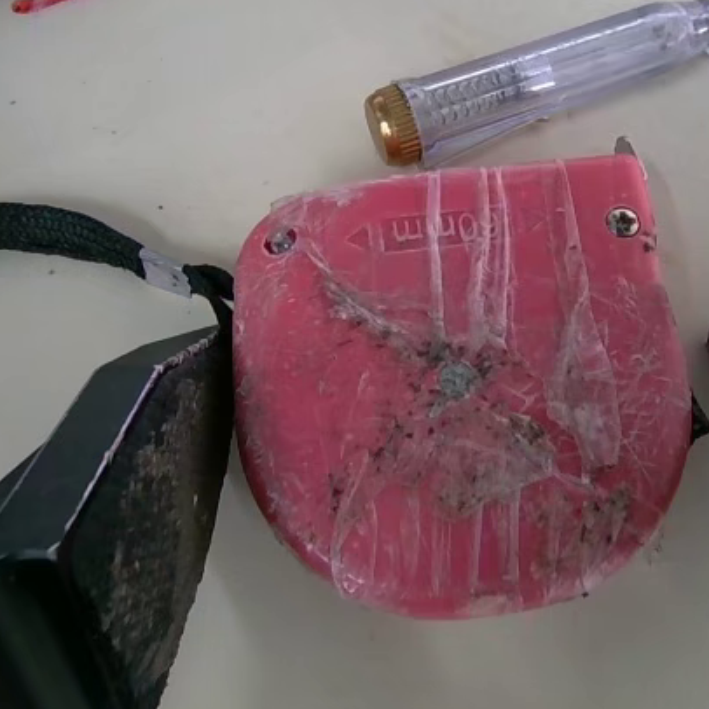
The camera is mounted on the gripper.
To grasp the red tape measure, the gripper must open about 56 mm.
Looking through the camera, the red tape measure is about 83 mm away.
